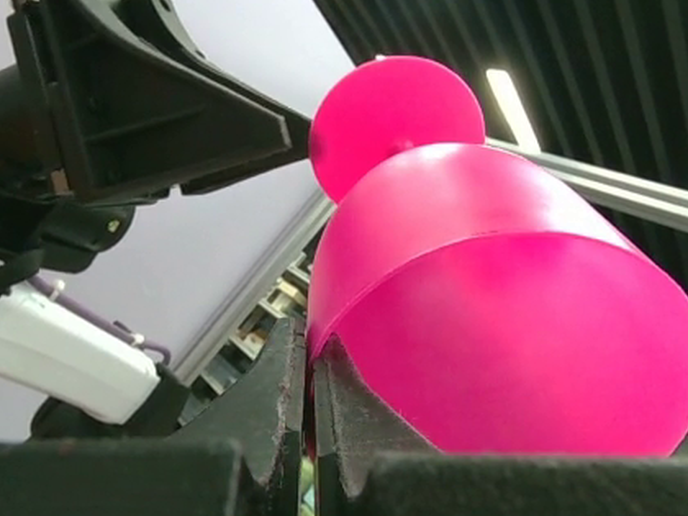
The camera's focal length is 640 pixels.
Input: how far away is the spot at [602, 35] from the camera in this shot
In centimetres, please.
Output: The camera is 231.3 centimeters from the spot at [602, 35].
Input: How far does the spot at [551, 72] lie from the point of view of this shot, in centimetres?
Output: Close to 274.1 centimeters.
Input: What depth does the camera see the spot at [421, 479] at, in centimetres?
Output: 3.4 centimeters or so.
Input: Depth reading at the spot at [218, 23], in centimetres?
Output: The camera is 79.3 centimeters from the spot at [218, 23].
Input: Quick check: how far is the spot at [128, 451] from the spot at [249, 184], in centimetres?
Output: Approximately 89.3 centimeters.
Input: Figure out whether the spot at [236, 46] or the spot at [128, 451] is nearer the camera.
Output: That would be the spot at [128, 451].
Input: Distance of the spot at [249, 184] from the lens, in centimetres?
Output: About 91.0 centimeters from the camera.
